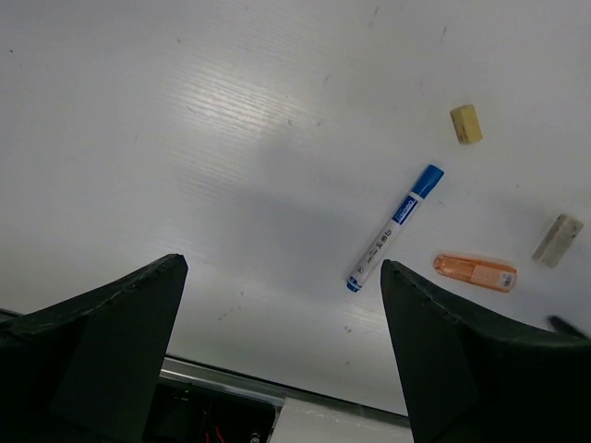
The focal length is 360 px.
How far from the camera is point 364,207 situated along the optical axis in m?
0.352

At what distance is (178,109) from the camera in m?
0.323

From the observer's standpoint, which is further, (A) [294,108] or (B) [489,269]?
(B) [489,269]

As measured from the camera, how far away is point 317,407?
1.308 ft

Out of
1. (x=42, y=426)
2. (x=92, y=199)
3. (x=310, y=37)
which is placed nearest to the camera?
(x=42, y=426)

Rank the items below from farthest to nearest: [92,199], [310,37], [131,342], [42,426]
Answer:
[92,199] > [310,37] > [131,342] > [42,426]

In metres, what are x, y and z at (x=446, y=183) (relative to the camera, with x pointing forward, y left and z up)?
(0.350, -0.146, 0.040)

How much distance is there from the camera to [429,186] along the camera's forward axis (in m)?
0.337

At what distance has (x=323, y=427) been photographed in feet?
1.322

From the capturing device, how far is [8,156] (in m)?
0.327

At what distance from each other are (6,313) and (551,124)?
0.567 metres

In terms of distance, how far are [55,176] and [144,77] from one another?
0.407 ft

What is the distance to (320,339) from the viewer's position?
383 millimetres

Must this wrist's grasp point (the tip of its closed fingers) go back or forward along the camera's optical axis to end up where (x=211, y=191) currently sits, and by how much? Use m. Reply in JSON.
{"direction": "forward", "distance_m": 0.192}

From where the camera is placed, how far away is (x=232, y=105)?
325 mm

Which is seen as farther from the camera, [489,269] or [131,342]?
[489,269]

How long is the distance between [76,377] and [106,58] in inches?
12.41

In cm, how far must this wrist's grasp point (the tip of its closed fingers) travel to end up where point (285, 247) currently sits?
20.8

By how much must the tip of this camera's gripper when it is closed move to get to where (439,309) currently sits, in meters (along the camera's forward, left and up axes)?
(-0.059, -0.042, -0.005)

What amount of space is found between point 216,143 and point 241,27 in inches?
4.00

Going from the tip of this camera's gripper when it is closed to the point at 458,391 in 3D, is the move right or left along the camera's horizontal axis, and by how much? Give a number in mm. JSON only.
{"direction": "right", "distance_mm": 42}

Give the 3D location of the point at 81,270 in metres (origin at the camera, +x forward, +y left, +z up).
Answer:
(0.354, 0.211, -0.045)

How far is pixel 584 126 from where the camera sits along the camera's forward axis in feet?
1.127

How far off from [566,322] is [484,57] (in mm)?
295

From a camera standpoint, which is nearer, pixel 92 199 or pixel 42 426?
pixel 42 426

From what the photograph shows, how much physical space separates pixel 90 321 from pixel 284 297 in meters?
0.294

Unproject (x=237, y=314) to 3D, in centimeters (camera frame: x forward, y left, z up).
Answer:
(37.2, 5.9, -9.2)
